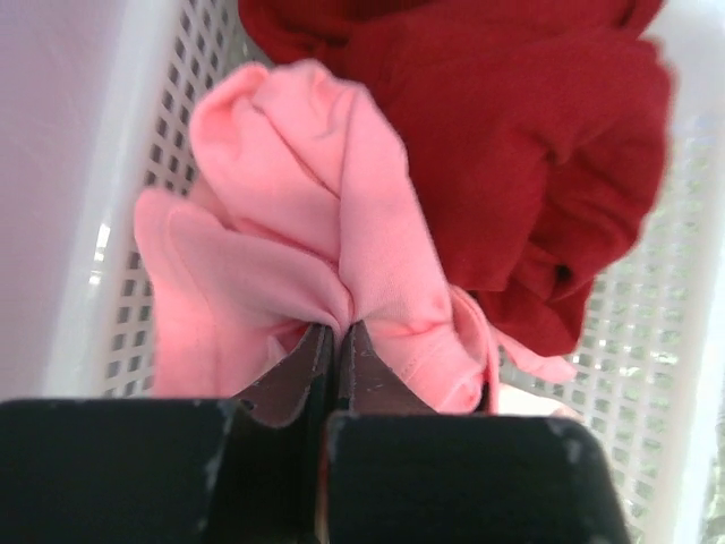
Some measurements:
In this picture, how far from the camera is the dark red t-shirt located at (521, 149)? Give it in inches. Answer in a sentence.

Relative to the camera, the dark red t-shirt located at (521, 149) sits at a depth of 6 in.

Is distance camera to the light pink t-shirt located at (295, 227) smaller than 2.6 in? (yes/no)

No.

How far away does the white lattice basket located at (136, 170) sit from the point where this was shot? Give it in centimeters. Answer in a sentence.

The camera sees the white lattice basket located at (136, 170) at a depth of 16 cm.

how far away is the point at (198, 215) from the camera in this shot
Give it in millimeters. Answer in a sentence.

The estimated depth of the point at (198, 215) from the camera is 150 mm.

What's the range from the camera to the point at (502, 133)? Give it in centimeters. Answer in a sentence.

From the viewpoint of this photo, the point at (502, 133) is 15 cm away.

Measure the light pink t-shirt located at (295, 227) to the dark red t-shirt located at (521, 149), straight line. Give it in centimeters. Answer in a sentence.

The estimated distance from the dark red t-shirt located at (521, 149) to the light pink t-shirt located at (295, 227) is 8 cm.

